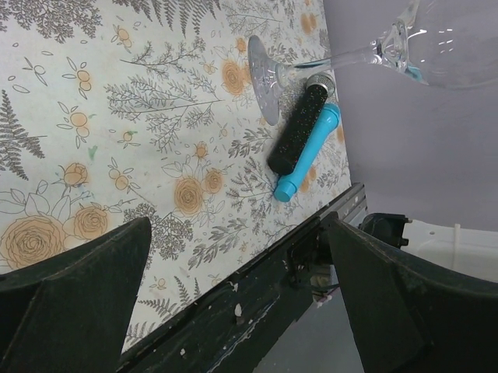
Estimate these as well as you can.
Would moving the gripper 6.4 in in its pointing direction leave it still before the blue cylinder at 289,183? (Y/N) Y.
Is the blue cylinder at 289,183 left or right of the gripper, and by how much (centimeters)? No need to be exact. Estimate: 7 cm to the right.
